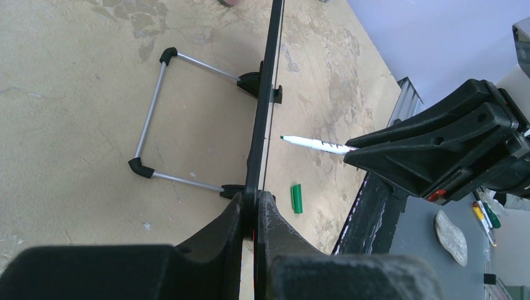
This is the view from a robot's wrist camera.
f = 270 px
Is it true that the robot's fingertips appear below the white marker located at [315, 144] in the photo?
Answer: Yes.
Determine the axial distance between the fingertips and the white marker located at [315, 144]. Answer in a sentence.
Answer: Depth-wise, along the approach, the white marker located at [315, 144] lies in front of the fingers by 10.2 centimetres.
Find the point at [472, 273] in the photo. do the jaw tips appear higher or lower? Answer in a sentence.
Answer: The jaw tips are higher in the photo.
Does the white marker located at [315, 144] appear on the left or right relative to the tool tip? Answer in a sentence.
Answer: To reach the white marker located at [315, 144], the hand has to go right.
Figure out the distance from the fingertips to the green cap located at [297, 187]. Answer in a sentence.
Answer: The green cap located at [297, 187] lies roughly 24.6 centimetres from the fingertips.
